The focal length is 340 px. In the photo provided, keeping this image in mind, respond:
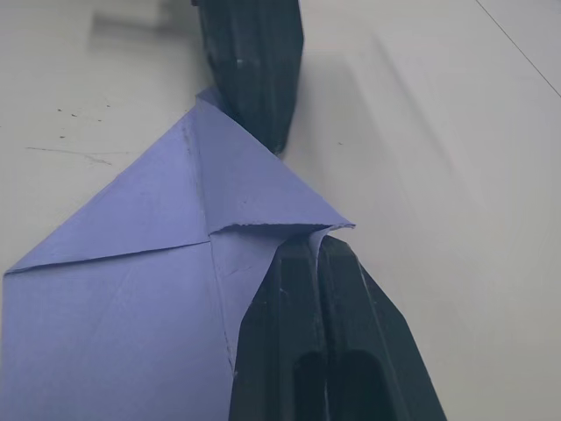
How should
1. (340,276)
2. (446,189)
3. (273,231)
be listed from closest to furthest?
(340,276)
(273,231)
(446,189)

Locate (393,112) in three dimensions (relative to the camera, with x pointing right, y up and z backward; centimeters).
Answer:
(5.5, 4.6, -16.6)

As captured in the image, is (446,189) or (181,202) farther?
(446,189)

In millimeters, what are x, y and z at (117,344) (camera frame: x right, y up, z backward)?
(-39, -33, -82)

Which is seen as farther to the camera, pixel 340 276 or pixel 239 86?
pixel 239 86

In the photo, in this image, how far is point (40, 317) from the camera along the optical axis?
0.261 ft

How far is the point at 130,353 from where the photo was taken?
82 mm

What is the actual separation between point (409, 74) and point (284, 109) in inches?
4.46

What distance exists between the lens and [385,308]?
66mm

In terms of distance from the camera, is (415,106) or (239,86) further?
(415,106)

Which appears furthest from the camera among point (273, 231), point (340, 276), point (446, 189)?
point (446, 189)

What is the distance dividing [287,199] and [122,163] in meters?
0.054

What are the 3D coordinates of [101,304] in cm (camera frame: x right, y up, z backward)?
(-4.4, -2.4, -8.4)

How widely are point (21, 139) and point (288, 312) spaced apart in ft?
0.320

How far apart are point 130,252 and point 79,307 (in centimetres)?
1.7

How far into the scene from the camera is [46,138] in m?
0.105

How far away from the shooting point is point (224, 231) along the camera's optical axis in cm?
10.0

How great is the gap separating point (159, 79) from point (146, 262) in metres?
0.074

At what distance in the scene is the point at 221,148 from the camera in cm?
11.2

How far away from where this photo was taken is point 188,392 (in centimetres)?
8.0

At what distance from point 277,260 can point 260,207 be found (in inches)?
1.04

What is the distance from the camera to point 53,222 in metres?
0.095

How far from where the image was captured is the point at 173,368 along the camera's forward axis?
0.082 metres
